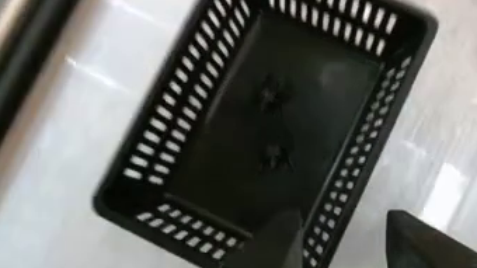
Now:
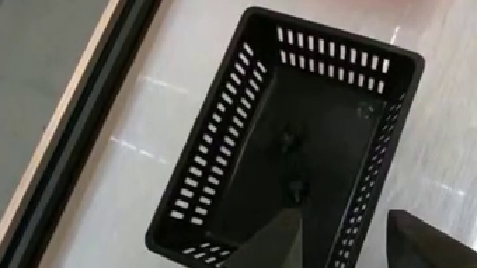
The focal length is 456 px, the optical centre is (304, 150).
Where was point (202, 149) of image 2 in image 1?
[167, 99]
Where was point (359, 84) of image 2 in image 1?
[356, 41]
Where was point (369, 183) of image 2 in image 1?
[358, 157]
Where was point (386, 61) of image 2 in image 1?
[393, 18]
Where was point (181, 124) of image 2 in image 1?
[145, 64]
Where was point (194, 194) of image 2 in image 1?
[154, 150]
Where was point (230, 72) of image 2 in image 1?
[208, 8]
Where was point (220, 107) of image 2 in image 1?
[193, 50]
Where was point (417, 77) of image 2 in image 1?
[427, 43]
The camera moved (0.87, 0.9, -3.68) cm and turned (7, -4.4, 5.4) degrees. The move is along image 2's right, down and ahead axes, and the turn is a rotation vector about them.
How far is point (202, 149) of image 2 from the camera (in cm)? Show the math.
In image 1: (167, 99)
Lens distortion: small
Without the rotation = (167, 99) rotated by (-7, 4.4, -5.4) degrees = (203, 166)
Shift in y = 166 - 149 = 17 px
Pixels from centre = 166 - 150 = 16 px
Depth = (focal length × move down - pixels from centre × move ahead) / shift = (456 × 0.9 - 16 × (-3.68)) / 17 = (410.4 - (-58.88)) / 17 = 469.28 / 17 = 27.6 cm
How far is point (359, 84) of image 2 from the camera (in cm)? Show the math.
In image 1: (356, 41)
Lens distortion: small
Without the rotation = (356, 41) rotated by (-7, 4.4, -5.4) degrees = (382, 92)
Shift in x = 382 - 359 = 23 px
Pixels from centre = 382 - 304 = 78 px
Depth = (focal length × move right - pixels from centre × move ahead) / shift = (456 × 0.87 - 78 × (-3.68)) / 23 = (396.72 - (-287.04)) / 23 = 683.76 / 23 = 29.7 cm
